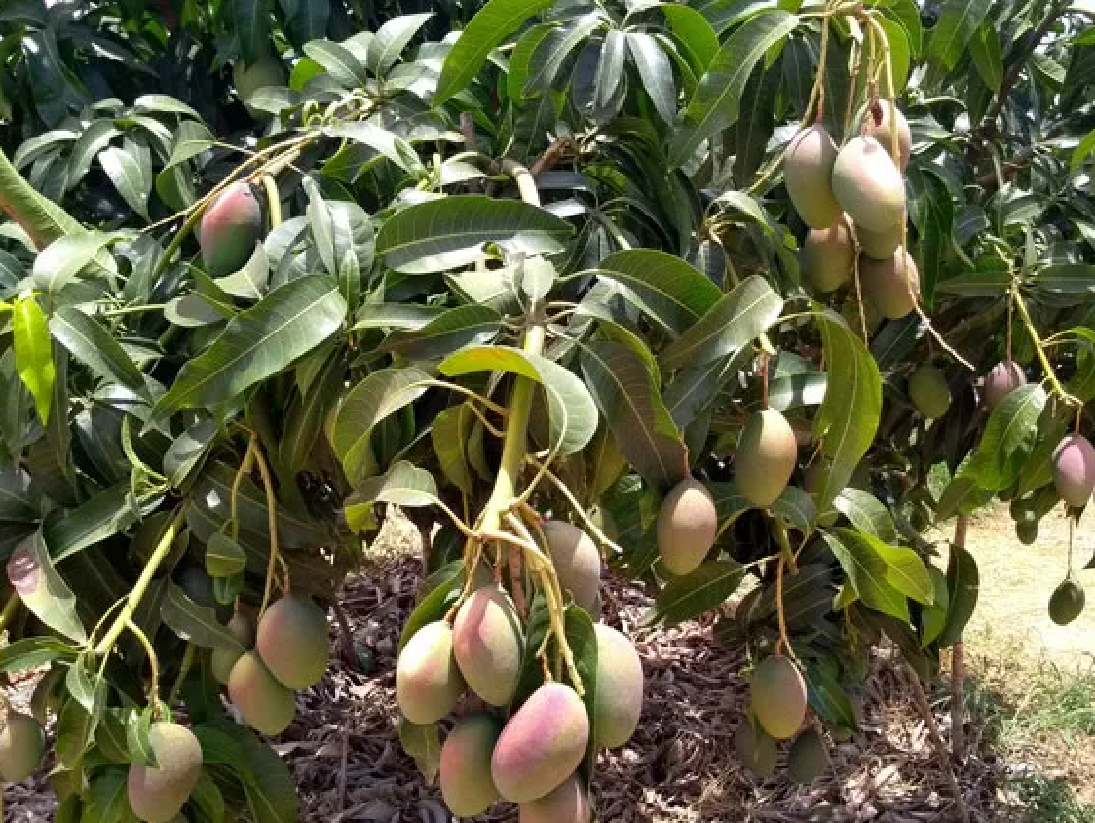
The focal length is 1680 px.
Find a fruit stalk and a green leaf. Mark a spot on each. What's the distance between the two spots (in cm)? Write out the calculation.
Fruit stalk: at (143, 584), depth ~ 162.8 cm
Green leaf: at (844, 404), depth ~ 160.3 cm
Offset in the image plane ~ 70.0 cm
Depth offset = 162.8 - 160.3 = 2.5 cm
Distance = sqrt(offset in the image plane**2 + depth offset**2) = sqrt(70.0**2 + 2.5**2) = 70.0 cm
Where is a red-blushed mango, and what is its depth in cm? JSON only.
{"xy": [616, 689], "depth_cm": 133.6}
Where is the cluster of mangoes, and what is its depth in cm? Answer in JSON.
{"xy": [532, 724], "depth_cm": 128.3}
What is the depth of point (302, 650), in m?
1.666
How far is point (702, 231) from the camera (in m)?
1.889
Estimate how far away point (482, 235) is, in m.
1.585
